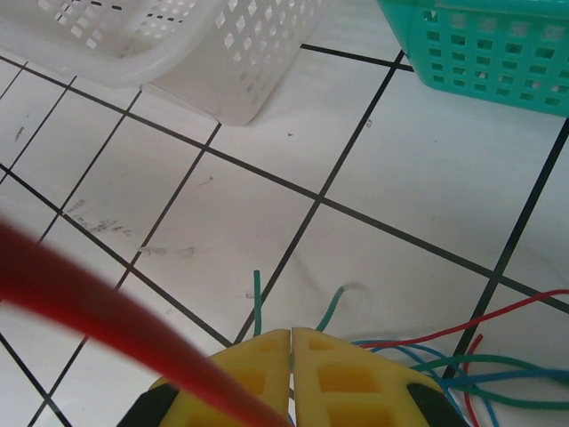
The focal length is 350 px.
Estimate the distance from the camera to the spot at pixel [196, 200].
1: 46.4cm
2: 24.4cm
2: 24.4cm
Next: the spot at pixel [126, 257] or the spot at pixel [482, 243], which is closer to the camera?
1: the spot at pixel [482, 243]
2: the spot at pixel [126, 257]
1: the spot at pixel [482, 243]
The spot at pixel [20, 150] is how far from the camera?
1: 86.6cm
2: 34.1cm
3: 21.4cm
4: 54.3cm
2: 34.1cm
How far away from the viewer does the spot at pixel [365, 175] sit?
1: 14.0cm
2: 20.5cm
2: 20.5cm
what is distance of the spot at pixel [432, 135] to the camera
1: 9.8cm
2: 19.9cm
2: 19.9cm
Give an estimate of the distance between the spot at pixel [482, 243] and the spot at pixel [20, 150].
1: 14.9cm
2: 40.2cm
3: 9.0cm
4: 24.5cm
2: 40.2cm
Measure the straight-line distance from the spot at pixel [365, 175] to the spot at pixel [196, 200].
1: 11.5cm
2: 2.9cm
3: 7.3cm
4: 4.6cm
1: 11.5cm
